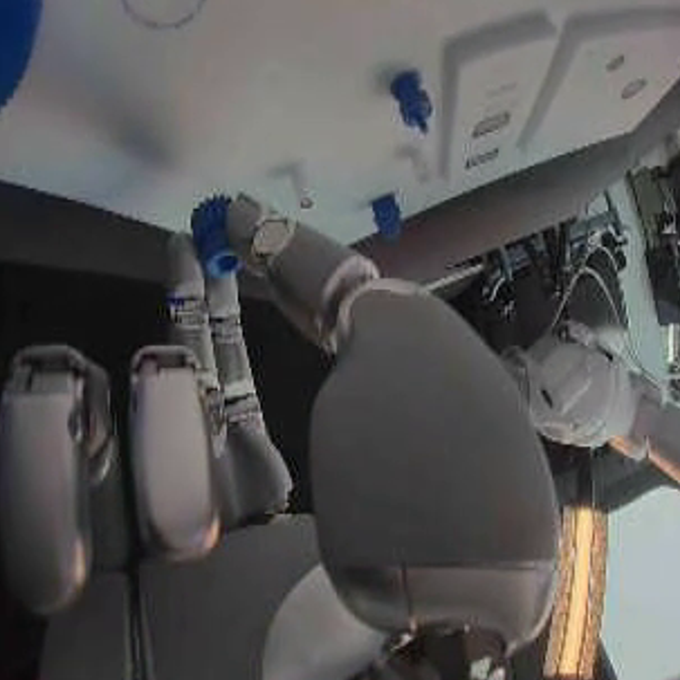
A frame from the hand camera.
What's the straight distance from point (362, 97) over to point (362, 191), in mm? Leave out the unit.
90

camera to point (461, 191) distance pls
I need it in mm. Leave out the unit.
268

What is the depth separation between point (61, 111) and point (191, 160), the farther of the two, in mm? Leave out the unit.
57

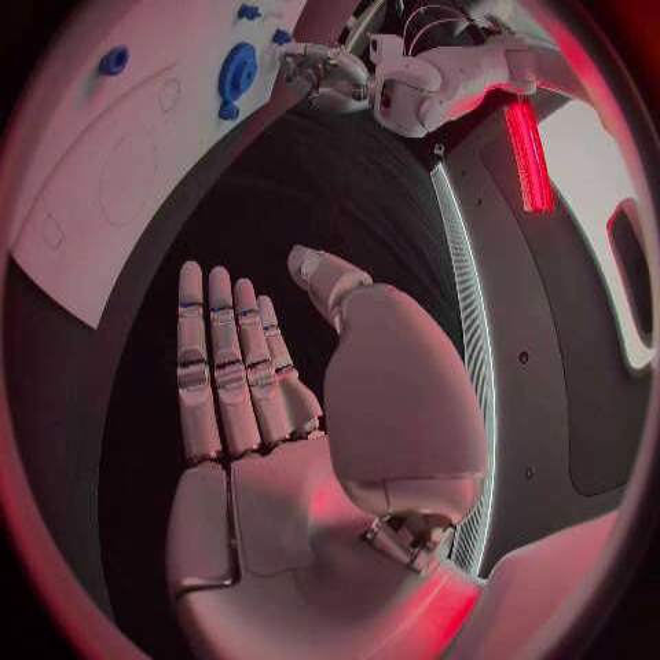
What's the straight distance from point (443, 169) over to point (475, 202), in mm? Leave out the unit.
825

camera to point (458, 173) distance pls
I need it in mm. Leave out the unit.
1712

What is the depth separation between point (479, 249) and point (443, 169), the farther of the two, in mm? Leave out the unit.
498

